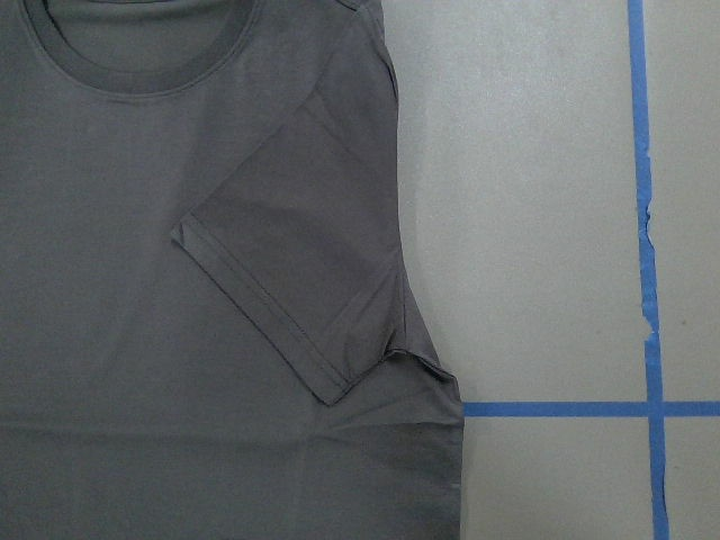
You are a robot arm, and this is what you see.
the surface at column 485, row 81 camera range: 14.7 in.
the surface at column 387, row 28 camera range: 15.2 in.
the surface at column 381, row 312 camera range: 14.4 in.
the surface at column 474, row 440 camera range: 14.1 in.
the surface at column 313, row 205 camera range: 14.9 in.
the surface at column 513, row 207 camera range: 14.4 in.
